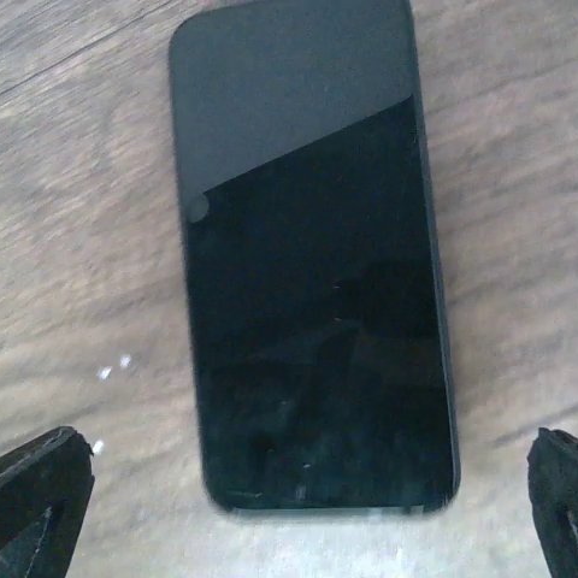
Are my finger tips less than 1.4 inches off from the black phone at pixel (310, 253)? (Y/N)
N

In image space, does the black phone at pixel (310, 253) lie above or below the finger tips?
above

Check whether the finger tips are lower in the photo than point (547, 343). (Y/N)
Y

